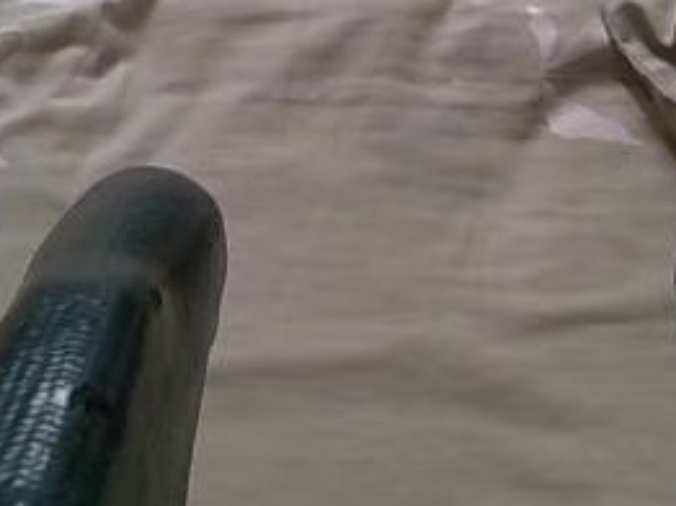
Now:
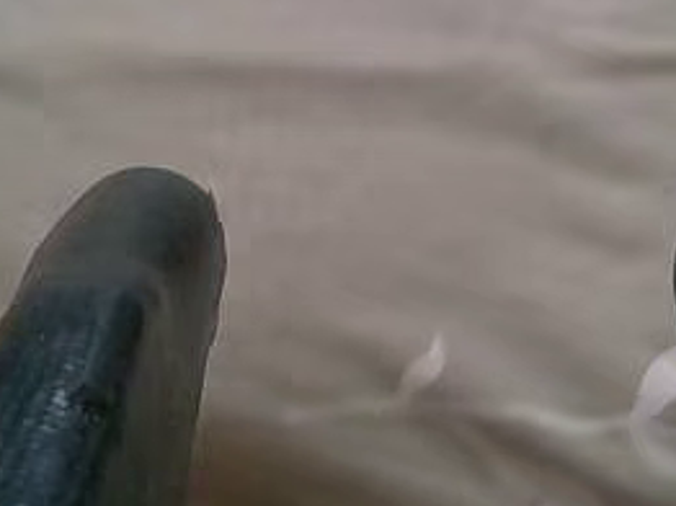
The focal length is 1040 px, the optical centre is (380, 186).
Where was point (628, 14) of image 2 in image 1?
[544, 276]
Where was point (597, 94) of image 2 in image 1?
[525, 354]
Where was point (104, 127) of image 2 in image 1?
hidden
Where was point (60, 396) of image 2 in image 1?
on the gripper
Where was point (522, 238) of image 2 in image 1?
[474, 496]
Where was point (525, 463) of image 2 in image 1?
out of view
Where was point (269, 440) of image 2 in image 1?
out of view
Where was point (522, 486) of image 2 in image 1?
out of view
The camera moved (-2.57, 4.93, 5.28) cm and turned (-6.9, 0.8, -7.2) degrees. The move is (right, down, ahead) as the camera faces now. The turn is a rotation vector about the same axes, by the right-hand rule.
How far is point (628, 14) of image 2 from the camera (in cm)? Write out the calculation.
Match in image 1: (544, 276)
Lens distortion: small
Without the rotation = (544, 276) rotated by (6.9, -0.8, 7.2) degrees = (524, 170)
Disparity in y = 170 − 14 = 156 px
Pixels from centre = 170 − 186 = -16 px
Depth = (focal length × move down − pixels from centre × move ahead) / disparity = (1040 × 4.93 − (-16) × 5.28) / 156 = (5127.2 − (-84.48)) / 156 = 5211.68 / 156 = 33.4 cm
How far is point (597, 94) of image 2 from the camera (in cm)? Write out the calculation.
Match in image 1: (525, 354)
Lens distortion: small
Without the rotation = (525, 354) rotated by (6.9, -0.8, 7.2) degrees = (494, 243)
Disparity in y = 243 − 94 = 149 px
Pixels from centre = 243 − 186 = 57 px
Depth = (focal length × move down − pixels from centre × move ahead) / disparity = (1040 × 4.93 − 57 × 5.28) / 149 = (5127.2 − 300.96) / 149 = 4826.24 / 149 = 32.4 cm
